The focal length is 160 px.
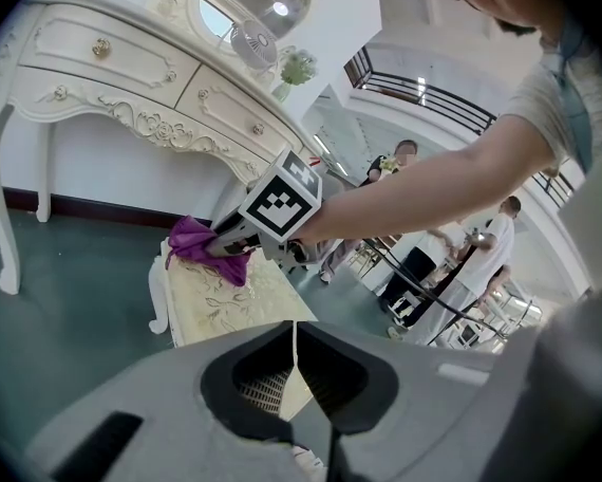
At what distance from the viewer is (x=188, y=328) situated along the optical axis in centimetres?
15.6

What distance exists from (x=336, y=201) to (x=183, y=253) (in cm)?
23.1

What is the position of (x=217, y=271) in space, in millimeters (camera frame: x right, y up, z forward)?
(-144, -51, 251)

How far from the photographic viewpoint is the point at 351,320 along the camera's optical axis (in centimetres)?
127.6

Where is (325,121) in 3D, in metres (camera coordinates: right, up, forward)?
(0.734, 3.449, 3.967)

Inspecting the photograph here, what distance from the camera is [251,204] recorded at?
0.523 ft

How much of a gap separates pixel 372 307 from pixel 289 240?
6.526 ft

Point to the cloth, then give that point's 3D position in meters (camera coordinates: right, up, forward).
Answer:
(202,242), at (-0.152, -0.002, 0.222)

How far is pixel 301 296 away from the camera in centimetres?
112.5

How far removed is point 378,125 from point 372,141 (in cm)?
123.9

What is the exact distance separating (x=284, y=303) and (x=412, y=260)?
2113 mm

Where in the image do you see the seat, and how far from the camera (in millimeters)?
[225, 300], 217 millimeters

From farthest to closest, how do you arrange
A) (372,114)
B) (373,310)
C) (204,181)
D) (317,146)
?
(372,114) > (373,310) > (204,181) > (317,146)

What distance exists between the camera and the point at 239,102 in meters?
0.309

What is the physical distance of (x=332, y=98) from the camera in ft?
8.556

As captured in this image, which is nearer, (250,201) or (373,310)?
(250,201)

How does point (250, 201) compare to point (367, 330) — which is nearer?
point (250, 201)

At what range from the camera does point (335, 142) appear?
4557 mm

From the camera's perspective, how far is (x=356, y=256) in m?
3.528
